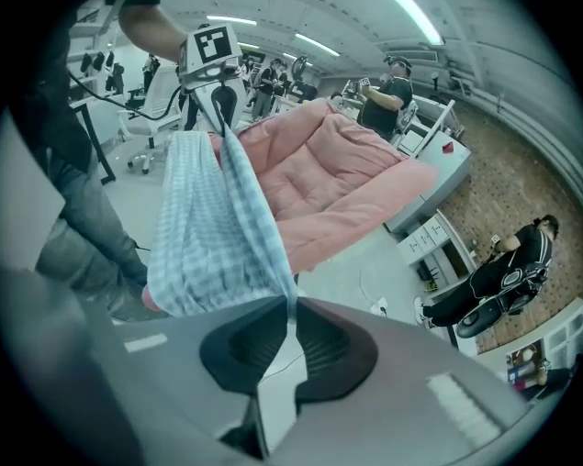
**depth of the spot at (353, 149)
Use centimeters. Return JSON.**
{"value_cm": 40.8}

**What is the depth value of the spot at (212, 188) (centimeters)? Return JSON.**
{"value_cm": 32.3}

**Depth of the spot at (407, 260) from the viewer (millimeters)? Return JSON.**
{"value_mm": 1511}

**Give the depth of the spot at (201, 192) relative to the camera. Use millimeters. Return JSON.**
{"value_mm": 299}

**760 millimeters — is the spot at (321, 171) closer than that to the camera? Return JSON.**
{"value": true}

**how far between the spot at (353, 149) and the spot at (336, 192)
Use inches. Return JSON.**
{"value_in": 6.7}

